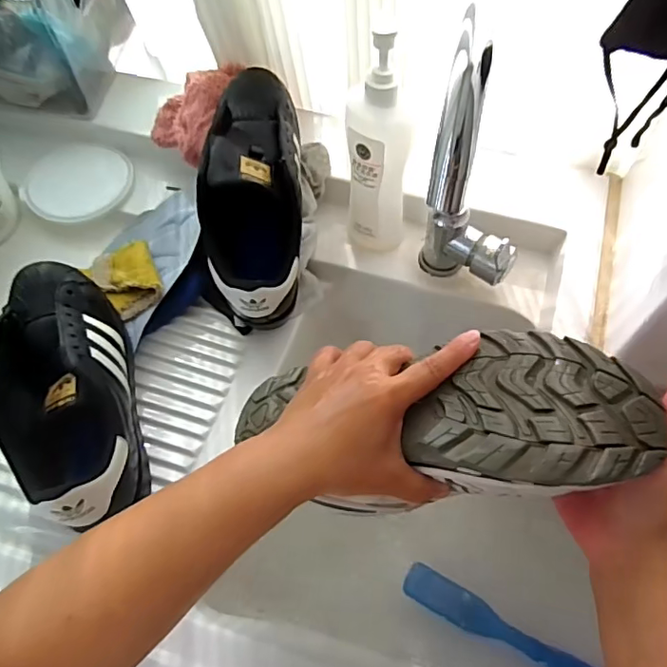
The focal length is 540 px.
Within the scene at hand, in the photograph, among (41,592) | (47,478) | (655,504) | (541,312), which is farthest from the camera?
(541,312)

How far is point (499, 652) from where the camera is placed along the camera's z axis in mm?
512

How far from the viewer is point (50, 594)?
0.271 meters

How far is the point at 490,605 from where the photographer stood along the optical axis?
53.9 centimetres

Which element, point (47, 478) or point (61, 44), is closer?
point (47, 478)

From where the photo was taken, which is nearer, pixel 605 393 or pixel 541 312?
pixel 605 393

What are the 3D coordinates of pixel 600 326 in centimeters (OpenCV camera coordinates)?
(25.7, -0.6, 50.7)

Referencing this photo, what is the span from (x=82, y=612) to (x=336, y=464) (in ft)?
0.500

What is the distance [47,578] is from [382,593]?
0.376m

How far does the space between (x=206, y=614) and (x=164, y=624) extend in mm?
155

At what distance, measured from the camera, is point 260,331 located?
0.584 metres

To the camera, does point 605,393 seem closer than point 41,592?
No

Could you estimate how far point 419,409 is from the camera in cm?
35.4

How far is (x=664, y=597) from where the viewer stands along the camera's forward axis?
11.77 inches

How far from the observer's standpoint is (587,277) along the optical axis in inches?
21.21

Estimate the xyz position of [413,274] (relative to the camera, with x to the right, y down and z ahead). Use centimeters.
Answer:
(9.0, -6.4, 60.0)

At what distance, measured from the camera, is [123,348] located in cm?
51.9

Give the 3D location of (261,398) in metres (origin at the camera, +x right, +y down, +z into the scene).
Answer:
(-0.055, 0.051, 0.418)

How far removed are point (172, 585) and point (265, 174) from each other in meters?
0.367

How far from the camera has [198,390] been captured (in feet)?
1.785

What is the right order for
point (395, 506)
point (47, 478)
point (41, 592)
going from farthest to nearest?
point (47, 478), point (395, 506), point (41, 592)

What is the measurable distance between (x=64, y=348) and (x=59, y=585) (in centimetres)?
21.5

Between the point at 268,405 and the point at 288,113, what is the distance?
0.322m
